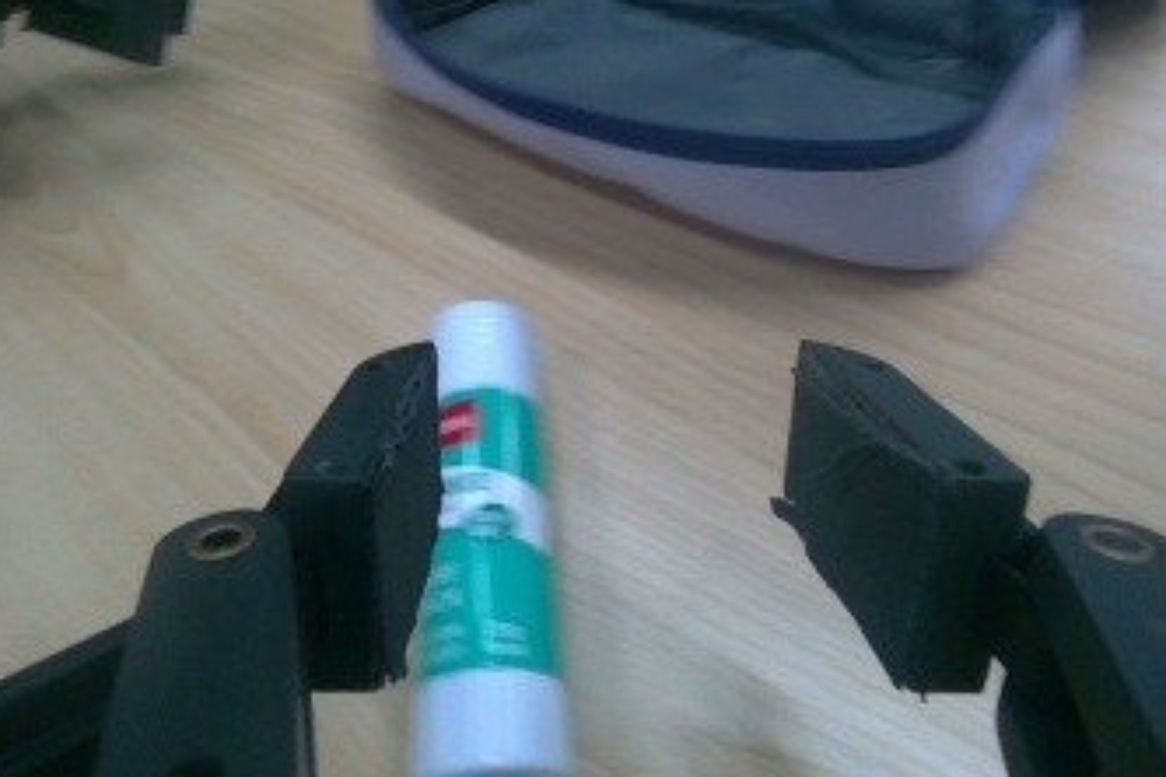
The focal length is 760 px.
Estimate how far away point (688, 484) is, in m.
0.16
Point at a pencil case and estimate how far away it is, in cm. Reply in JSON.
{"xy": [807, 85], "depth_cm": 24.0}
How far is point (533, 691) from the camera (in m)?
0.12
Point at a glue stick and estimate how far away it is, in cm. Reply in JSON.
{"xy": [488, 687], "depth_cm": 11.7}
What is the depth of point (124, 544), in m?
0.17
